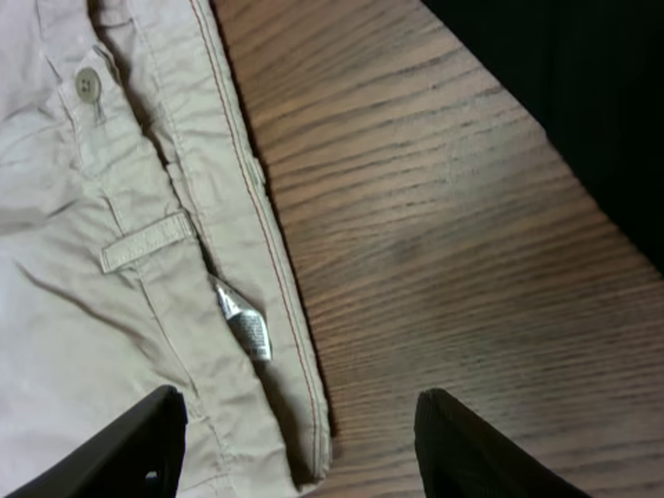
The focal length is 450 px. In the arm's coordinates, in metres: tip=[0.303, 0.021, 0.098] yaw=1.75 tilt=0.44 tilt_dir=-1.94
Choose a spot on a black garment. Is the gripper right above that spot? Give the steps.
Black garment: pixel (621, 68)
Going straight down, the gripper lands at: (394, 282)
Gap right in the image ≈ 0.070 m
Gap up in the image ≈ 0.080 m
Image right, in the arm's axes = (cos(yaw), sin(yaw)) = (cos(1.75), sin(1.75)) = (-0.178, 0.984)
Image up, in the arm's axes = (-sin(yaw), cos(yaw)) = (-0.984, -0.178)
Move = gap right * image right + gap up * image up = 0.070 * (-0.178, 0.984) + 0.080 * (-0.984, -0.178) = (-0.091, 0.055) m
Target = tip + move = (0.303, 0.021) + (-0.091, 0.055) = (0.212, 0.076) m
Distance to move = sqrt((-0.091)^2 + 0.055^2) = 0.106 m
Lined up (within 0.02 m)? 0.106 >= 0.02, so no
